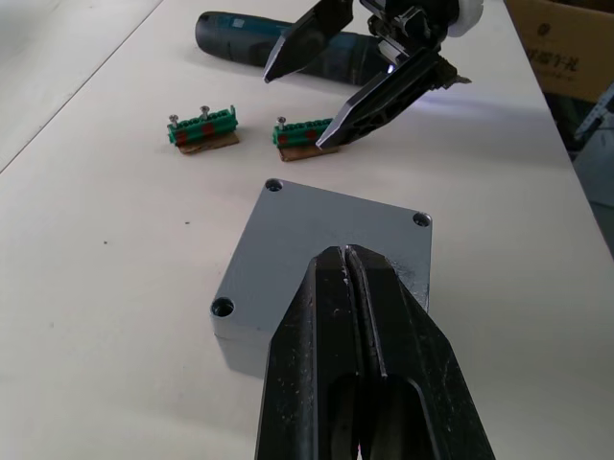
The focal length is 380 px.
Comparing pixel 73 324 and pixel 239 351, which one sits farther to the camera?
pixel 73 324

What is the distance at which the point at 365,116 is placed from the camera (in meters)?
0.228

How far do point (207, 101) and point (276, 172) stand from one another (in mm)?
96

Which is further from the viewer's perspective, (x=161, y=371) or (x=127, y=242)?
(x=127, y=242)

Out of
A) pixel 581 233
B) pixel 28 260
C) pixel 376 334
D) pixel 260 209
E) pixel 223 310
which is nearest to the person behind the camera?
pixel 376 334

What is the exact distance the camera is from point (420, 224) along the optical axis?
17.3cm

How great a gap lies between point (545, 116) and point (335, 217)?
268 mm

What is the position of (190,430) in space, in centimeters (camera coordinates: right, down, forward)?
(-5.1, 8.6, 16.0)

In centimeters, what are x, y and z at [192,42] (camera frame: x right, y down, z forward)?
(-11.0, -17.7, 35.3)

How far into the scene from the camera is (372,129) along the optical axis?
242mm

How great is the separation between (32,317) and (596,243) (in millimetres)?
333

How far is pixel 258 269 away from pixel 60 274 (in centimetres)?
12.7

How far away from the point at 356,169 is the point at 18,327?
214 mm

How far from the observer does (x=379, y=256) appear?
86mm

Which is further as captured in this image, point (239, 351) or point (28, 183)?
point (28, 183)

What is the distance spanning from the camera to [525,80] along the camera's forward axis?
1.170 feet

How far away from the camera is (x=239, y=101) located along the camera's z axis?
0.995 feet

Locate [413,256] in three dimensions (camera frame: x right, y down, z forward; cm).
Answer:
(4.2, 1.1, 15.3)

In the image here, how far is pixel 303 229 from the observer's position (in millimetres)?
160

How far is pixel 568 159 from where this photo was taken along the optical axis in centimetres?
29.2

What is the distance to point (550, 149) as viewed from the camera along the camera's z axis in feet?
0.974

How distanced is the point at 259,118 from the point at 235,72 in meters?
0.067

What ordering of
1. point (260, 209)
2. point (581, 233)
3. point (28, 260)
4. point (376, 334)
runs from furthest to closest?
point (581, 233)
point (28, 260)
point (260, 209)
point (376, 334)
